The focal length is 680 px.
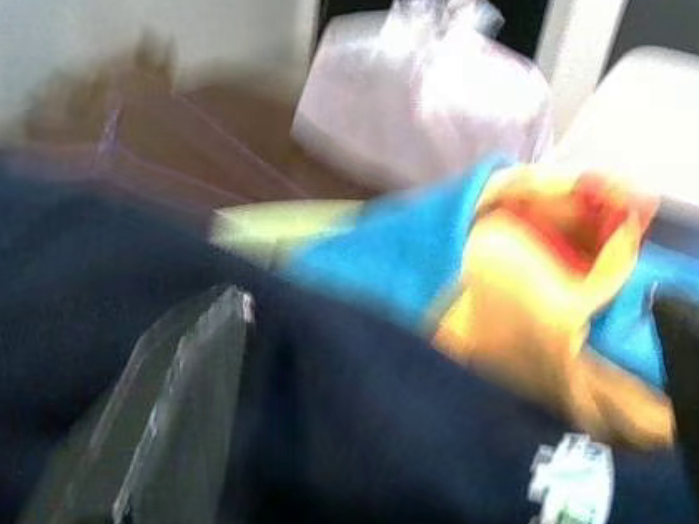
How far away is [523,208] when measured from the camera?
0.829 feet

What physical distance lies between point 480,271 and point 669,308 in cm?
12.3

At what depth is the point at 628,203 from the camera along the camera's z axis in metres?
0.219

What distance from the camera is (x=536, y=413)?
6.44 inches

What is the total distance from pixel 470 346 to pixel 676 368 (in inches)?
4.66

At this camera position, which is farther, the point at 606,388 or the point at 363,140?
the point at 363,140

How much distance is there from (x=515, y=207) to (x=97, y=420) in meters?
0.200

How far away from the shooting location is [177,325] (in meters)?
0.095

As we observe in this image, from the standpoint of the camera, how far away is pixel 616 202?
0.223m

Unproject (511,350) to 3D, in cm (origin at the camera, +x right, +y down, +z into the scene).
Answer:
(4.8, 2.6, 20.0)

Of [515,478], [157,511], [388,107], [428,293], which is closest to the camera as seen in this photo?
[157,511]

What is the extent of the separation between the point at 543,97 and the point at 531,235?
0.357 m

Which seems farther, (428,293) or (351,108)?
(351,108)

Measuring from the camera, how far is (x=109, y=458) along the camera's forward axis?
0.073m

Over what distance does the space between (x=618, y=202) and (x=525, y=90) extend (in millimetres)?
362

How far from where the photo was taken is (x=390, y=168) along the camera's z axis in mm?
633

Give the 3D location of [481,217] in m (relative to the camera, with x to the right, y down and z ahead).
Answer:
(0.049, -0.017, 0.254)

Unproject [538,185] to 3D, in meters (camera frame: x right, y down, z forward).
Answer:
(0.071, -0.029, 0.252)

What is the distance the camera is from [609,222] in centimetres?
21.8

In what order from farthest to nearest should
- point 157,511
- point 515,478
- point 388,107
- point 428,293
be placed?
1. point 388,107
2. point 428,293
3. point 515,478
4. point 157,511

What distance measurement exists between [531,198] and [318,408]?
0.146 metres

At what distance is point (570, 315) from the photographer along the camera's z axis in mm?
187
